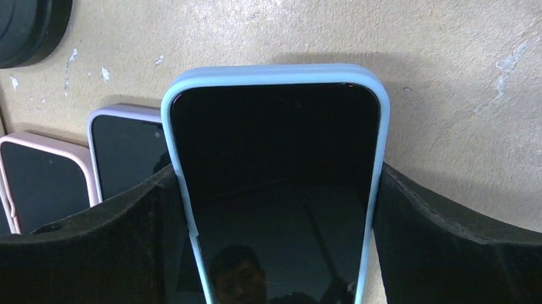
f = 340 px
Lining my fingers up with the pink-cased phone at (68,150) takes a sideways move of 0.121 m to the left.
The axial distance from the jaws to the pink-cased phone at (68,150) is 0.029 m.
